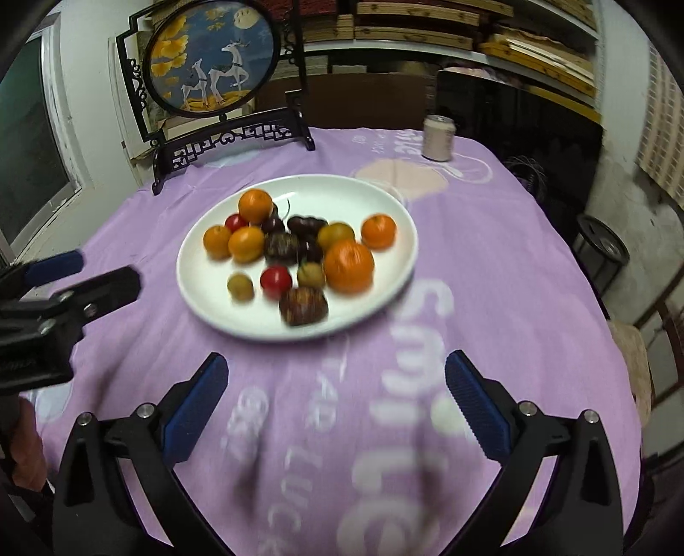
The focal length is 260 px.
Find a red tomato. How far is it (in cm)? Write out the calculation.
Pixel: (276, 280)
Endpoints: (263, 288), (290, 275)
Apparent size = sqrt((290 - 263)^2 + (288 - 275)^2) = 30 px
True size: about 2.7 cm
Depth = focal length * true size / apparent size = 260 * 2.7 / 30 = 23.4 cm
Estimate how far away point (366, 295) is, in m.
0.232
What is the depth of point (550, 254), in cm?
25.8
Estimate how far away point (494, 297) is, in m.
0.227
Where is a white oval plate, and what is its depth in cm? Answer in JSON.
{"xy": [331, 197], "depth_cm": 34.2}
